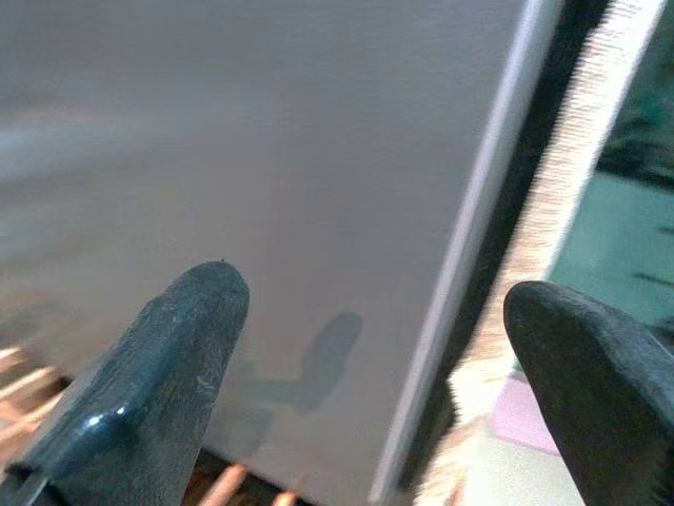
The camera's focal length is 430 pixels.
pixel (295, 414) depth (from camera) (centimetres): 30
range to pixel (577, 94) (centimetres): 18
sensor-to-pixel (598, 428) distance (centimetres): 7
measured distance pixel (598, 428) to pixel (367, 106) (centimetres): 16
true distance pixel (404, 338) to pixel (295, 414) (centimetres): 11
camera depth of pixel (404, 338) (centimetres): 24
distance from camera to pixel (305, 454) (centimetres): 32
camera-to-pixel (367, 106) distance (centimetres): 20
